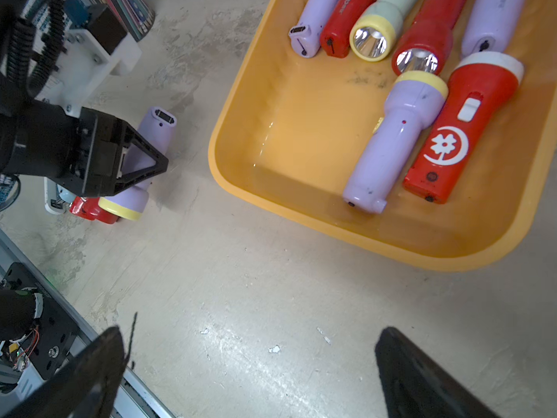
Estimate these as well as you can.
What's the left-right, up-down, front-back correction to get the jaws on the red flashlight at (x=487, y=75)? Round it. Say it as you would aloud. right by nineteen centimetres; up by eight centimetres; forward by seventeen centimetres
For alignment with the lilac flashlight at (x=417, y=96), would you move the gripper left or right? right
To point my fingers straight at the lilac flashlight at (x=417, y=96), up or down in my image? up
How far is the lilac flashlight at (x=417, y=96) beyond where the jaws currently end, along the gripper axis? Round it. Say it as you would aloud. eighteen centimetres
